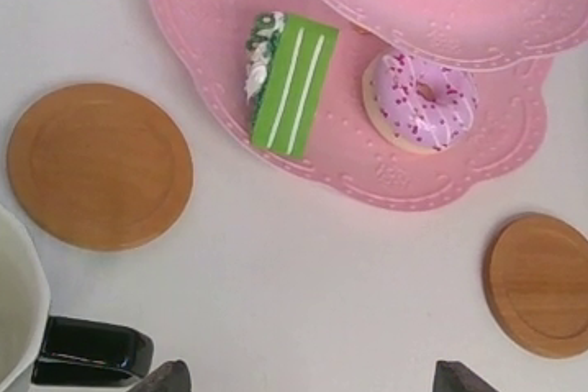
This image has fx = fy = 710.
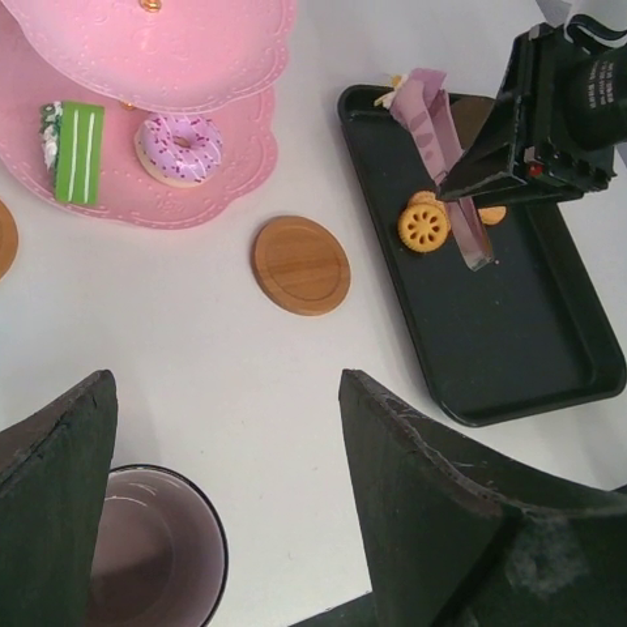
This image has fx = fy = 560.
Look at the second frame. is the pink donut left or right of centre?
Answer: left
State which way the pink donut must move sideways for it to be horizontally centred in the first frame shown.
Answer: left
